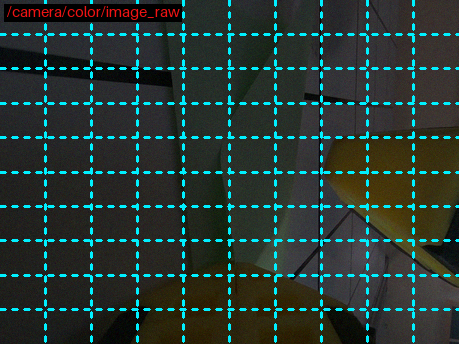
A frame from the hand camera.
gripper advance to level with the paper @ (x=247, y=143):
34 mm
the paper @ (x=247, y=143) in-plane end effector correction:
right 6 mm, then up 34 mm
